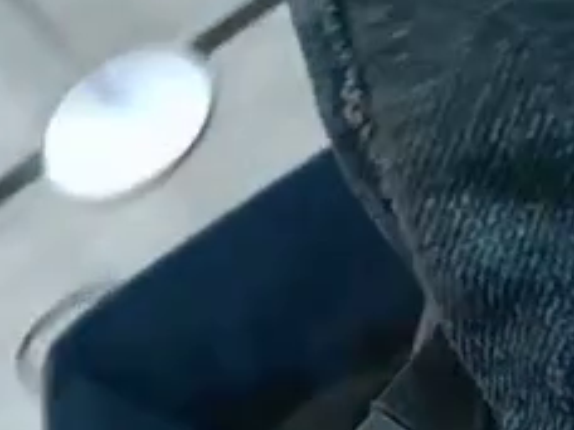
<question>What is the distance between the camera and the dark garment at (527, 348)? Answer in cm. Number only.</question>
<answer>7.7</answer>
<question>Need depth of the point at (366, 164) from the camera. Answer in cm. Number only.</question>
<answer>8.9</answer>
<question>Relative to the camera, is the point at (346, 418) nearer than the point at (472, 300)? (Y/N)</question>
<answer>N</answer>
